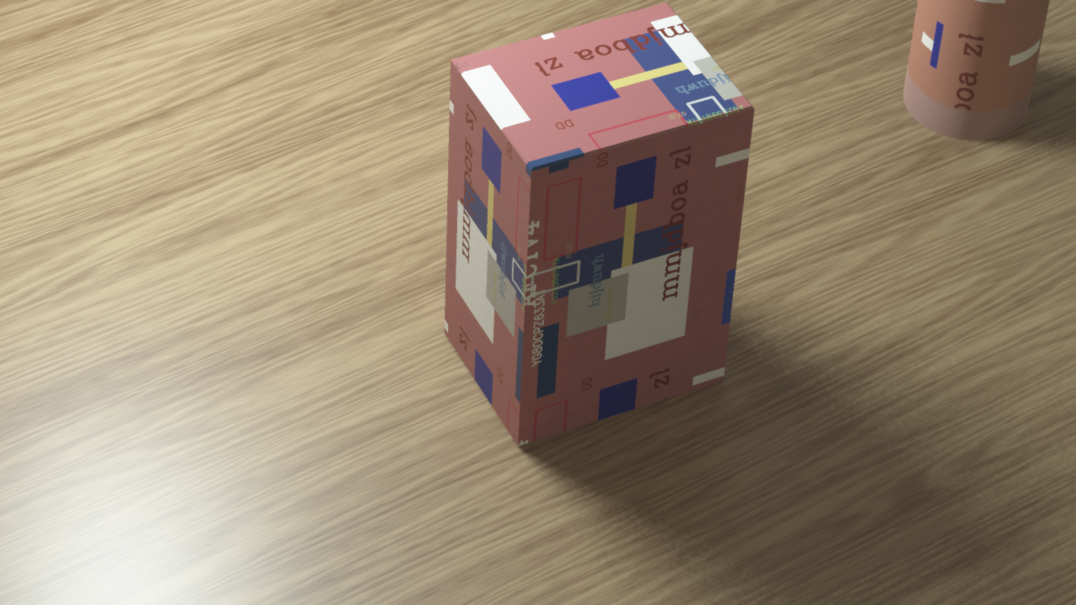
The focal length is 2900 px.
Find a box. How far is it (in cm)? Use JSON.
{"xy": [593, 219], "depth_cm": 94.5}
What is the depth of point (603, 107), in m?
0.94
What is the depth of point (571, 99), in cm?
94.4
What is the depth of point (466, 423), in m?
1.01
